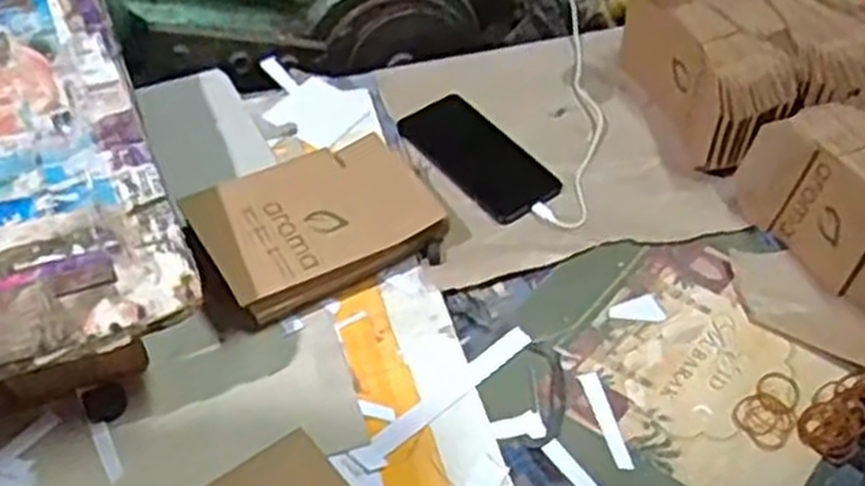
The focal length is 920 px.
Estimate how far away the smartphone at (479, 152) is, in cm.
88.3
